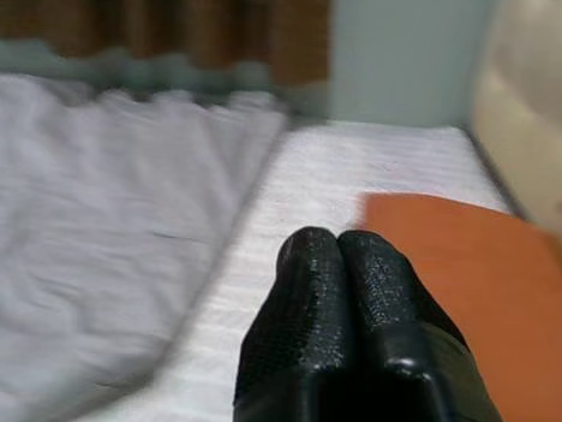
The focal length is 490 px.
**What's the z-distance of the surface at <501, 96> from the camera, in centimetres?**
About 79.9 centimetres from the camera.

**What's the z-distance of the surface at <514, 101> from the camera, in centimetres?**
About 74.6 centimetres from the camera.

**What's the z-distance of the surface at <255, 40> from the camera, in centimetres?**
About 97.1 centimetres from the camera.

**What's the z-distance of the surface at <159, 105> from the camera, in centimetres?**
About 99.1 centimetres from the camera.

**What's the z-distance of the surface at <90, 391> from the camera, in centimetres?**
About 41.2 centimetres from the camera.

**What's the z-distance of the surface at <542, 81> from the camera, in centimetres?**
About 66.4 centimetres from the camera.

